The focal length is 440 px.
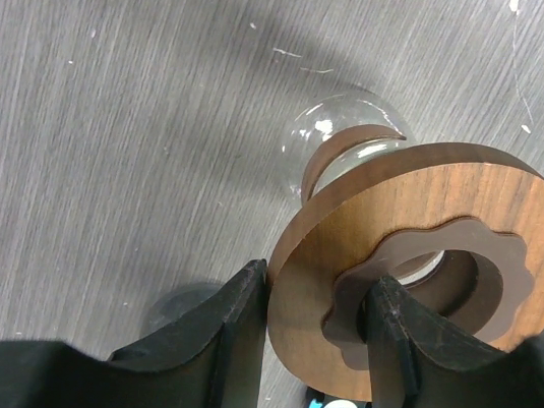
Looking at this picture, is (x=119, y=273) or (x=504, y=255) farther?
(x=119, y=273)

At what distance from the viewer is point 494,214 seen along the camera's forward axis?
0.373 feet

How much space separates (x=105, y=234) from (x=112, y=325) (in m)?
0.072

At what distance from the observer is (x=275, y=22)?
0.265 m

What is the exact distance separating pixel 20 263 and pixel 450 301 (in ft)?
0.932

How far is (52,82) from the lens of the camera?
0.275 meters

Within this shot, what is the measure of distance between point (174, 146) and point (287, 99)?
0.254 ft

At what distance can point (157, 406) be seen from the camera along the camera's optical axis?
0.053m

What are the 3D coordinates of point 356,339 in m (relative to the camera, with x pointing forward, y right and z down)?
(0.135, 0.027, 0.042)

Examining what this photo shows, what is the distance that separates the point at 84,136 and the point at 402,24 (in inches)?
8.18

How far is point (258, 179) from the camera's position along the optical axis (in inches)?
11.69

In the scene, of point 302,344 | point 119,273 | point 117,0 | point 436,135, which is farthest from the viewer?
point 119,273

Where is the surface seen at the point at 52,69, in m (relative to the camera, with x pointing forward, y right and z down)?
(0.273, -0.127, -0.078)

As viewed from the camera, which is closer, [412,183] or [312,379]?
[412,183]

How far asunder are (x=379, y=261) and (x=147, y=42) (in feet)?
0.697

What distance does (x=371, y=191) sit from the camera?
0.353ft

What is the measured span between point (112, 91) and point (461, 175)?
0.757ft

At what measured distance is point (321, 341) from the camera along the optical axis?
136mm

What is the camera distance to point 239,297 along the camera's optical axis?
106 millimetres

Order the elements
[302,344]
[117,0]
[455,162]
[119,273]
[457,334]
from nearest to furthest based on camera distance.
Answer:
[457,334], [455,162], [302,344], [117,0], [119,273]

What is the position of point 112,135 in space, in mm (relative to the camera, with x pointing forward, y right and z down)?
(286, -98, -42)

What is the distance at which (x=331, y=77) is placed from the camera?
276 mm

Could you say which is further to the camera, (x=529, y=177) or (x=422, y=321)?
(x=529, y=177)
